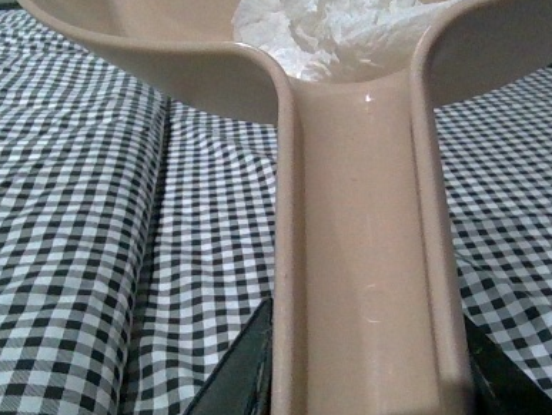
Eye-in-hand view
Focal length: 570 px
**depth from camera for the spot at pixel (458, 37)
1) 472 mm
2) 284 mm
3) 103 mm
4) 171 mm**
3

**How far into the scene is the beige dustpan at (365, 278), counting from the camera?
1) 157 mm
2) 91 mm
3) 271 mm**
2

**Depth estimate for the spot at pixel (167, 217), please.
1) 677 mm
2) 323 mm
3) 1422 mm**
1

